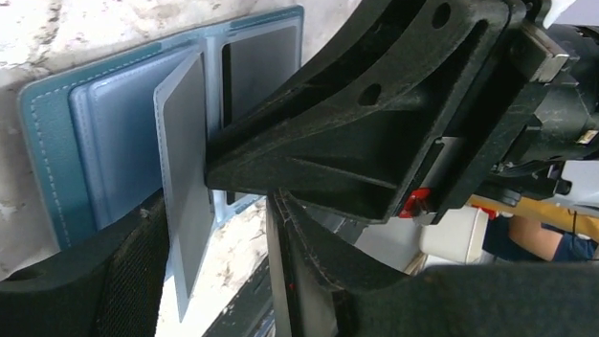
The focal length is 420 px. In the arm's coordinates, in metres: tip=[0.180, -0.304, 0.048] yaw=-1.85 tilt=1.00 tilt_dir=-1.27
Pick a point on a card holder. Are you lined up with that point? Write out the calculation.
Card holder: pixel (123, 115)
Going straight down, the gripper lands at: (145, 166)
Offset right in the image ≈ -0.018 m
Offset up in the image ≈ 0.030 m
Image right, in the arm's axes = (cos(yaw), sin(yaw)) = (cos(-1.85), sin(-1.85)) = (-0.276, -0.961)
Image up, in the arm's axes = (-sin(yaw), cos(yaw)) = (0.961, -0.276)
Move = offset right × image right + offset up × image up = -0.018 × (-0.276, -0.961) + 0.030 × (0.961, -0.276) = (0.034, 0.009) m
New position = tip + move = (0.180, -0.304) + (0.034, 0.009) = (0.214, -0.295) m
Length of the move = √(0.034² + 0.009²) = 0.035 m
Lined up (within 0.02 m)? 0.035 ≥ 0.02, so no
